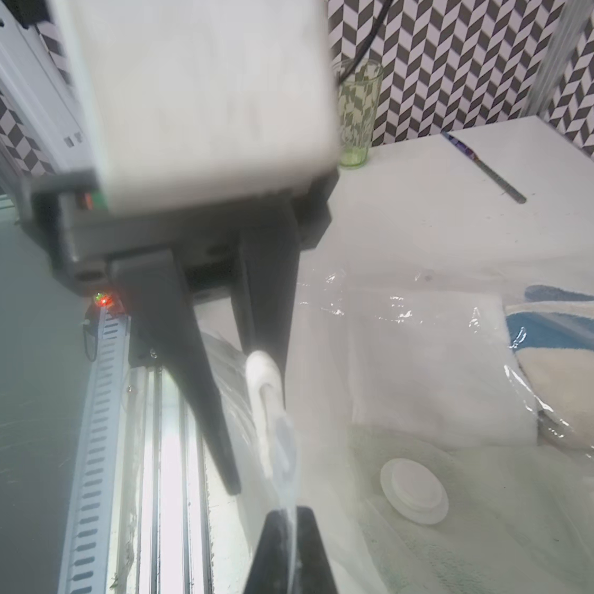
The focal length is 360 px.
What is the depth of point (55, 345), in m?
0.48
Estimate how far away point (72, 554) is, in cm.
33.2
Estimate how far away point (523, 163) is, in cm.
61.2
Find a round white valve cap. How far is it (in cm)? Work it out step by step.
Location: (414, 491)
Edges: (396, 509), (432, 473)
Size in the image = √((432 - 396)² + (509 - 473)²) = 51 px
Real size ≈ 4.5 cm
Distance from the camera = focal length · real size / size in the image = 360 · 4.5 / 51 = 31.8 cm
